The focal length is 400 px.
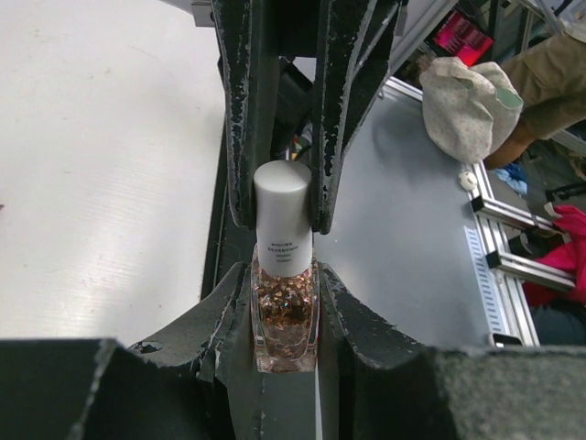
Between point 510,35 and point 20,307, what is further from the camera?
point 510,35

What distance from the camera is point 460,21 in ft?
8.14

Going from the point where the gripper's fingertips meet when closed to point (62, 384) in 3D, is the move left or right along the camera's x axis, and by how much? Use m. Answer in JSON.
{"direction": "left", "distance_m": 0.016}

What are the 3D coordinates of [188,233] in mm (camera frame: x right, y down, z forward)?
(-126, 16, 476)

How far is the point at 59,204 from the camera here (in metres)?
0.42

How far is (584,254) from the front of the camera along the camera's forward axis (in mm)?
805

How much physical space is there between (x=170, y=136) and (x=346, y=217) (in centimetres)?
28.4

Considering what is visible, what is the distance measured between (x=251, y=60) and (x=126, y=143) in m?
0.45

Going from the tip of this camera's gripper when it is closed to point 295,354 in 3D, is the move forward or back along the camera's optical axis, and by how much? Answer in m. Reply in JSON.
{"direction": "back", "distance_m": 0.025}

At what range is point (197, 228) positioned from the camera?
48.4 cm

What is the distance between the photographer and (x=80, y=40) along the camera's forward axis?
538 millimetres

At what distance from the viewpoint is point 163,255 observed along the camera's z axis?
448mm

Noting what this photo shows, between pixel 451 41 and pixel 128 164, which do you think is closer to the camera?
pixel 128 164

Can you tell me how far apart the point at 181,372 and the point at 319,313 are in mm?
79

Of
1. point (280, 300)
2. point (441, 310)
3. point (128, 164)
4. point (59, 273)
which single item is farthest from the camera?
point (441, 310)

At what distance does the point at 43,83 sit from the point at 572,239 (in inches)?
38.88

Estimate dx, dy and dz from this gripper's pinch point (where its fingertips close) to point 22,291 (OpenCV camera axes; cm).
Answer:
(-25.0, 4.6, 21.6)

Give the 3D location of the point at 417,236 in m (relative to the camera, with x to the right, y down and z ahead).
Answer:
(0.211, 0.027, 0.677)

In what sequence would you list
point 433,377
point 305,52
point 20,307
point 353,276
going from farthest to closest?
point 353,276, point 20,307, point 305,52, point 433,377

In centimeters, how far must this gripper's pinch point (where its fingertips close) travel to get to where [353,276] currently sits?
43.4

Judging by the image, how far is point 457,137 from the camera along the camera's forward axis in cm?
81.5

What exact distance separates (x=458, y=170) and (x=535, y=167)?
8.465 feet

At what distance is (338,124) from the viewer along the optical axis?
0.327 ft

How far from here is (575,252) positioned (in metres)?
0.82

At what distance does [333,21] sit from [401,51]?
30.30 inches

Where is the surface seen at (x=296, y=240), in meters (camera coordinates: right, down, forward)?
(0.001, 0.006, 0.110)

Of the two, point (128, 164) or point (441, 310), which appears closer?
point (128, 164)
